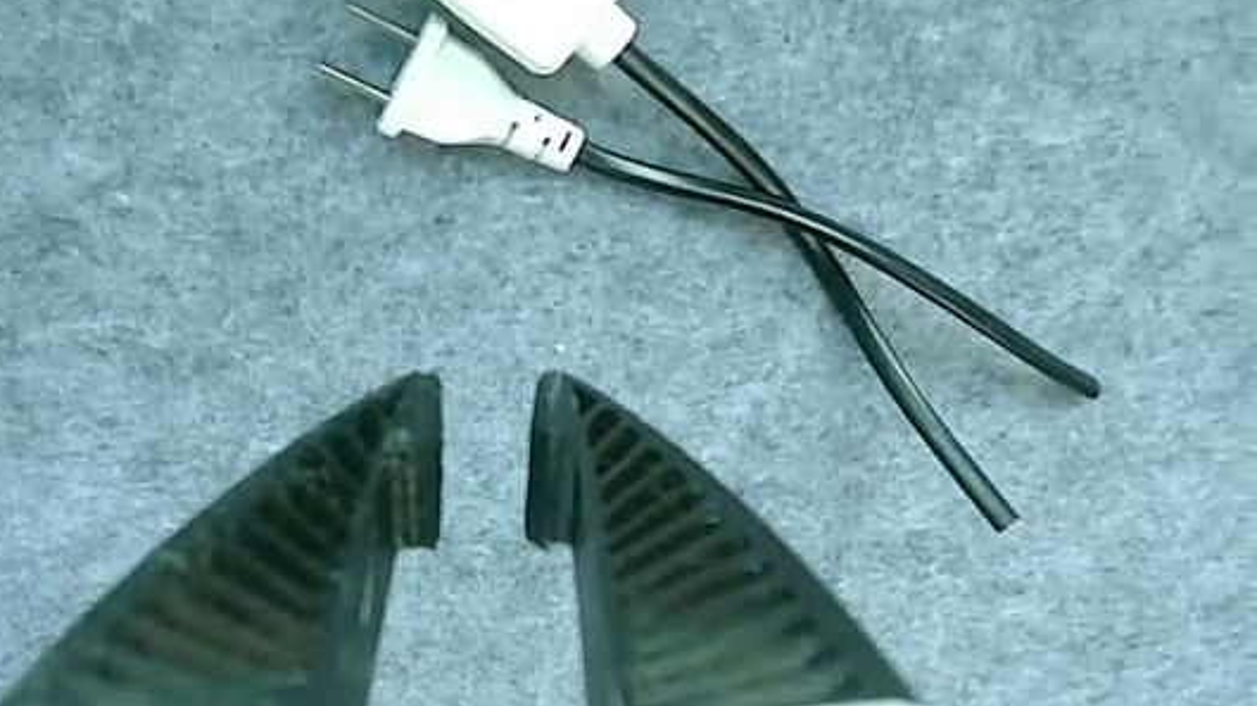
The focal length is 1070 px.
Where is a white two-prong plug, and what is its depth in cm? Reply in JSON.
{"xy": [452, 101], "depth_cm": 20.3}
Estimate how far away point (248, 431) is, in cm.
22.7
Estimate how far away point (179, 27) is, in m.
0.206
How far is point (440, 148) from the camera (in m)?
0.217
